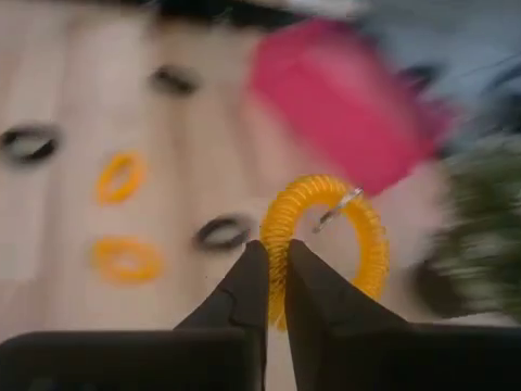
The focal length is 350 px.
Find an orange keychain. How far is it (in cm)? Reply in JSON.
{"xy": [125, 161], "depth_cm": 37.2}
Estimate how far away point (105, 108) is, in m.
0.406
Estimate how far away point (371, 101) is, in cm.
56.7
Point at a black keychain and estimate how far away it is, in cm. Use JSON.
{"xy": [40, 131], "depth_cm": 35.8}
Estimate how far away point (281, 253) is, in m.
0.097
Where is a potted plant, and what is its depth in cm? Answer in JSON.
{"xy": [506, 265], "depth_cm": 24.9}
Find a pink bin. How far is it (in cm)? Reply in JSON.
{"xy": [325, 82], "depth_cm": 57.2}
